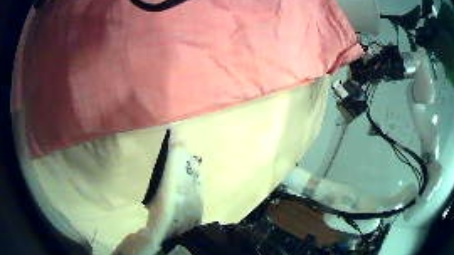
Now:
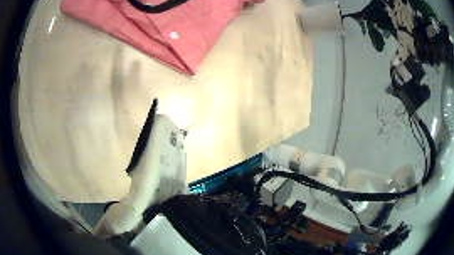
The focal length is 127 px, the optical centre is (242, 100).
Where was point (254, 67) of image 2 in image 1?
[280, 111]
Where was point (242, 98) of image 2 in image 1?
[263, 158]
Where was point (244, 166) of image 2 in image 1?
hidden
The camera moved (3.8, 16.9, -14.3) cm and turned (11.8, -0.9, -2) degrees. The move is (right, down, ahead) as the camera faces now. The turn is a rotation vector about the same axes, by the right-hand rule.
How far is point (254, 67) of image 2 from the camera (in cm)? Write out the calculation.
Same point in image 1: (280, 111)
Lens distortion: small
Without the rotation = (280, 111) rotated by (-11.8, 0.9, 2) degrees = (283, 140)
Shift in y = 140 − 67 = 73 px
Pixels from centre = 140 − 100 = 40 px
Depth = (focal length × move down − pixels from centre × move ahead) ÷ shift = (127 × 16.9 − 40 × (-14.3)) ÷ 73 = (2146.3 − (-572)) ÷ 73 = 2718.3 ÷ 73 = 37.2 cm
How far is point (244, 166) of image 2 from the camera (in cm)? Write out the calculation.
Same point in image 1: hidden, so can't triangulate
Depth by eye ≈ 45.1 cm
